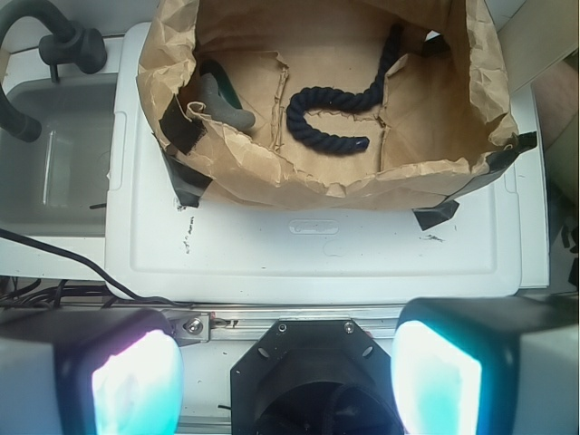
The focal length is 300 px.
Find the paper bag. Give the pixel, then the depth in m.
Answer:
[182,68], 0.194 m

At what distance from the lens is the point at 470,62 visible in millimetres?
188

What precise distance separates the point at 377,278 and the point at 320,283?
0.054 metres

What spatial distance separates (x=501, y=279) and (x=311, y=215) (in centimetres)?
19.7

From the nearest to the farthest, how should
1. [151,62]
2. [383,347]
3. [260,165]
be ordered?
1. [260,165]
2. [151,62]
3. [383,347]

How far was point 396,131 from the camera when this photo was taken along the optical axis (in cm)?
29.0

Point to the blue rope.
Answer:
(313, 131)

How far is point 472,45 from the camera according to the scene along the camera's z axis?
18.6cm

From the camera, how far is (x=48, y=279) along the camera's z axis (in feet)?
0.975

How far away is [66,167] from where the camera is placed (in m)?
0.328

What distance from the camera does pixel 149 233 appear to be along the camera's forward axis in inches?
11.56

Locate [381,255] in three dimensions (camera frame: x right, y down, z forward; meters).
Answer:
(0.101, 0.032, 0.284)

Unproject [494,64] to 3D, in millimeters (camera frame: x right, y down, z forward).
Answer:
(146, -105, 184)

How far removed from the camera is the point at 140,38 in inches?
12.40

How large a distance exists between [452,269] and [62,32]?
0.463 m

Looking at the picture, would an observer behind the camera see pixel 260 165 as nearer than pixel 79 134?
Yes

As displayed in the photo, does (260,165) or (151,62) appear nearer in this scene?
(260,165)

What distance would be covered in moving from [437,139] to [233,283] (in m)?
0.242

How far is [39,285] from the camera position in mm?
298
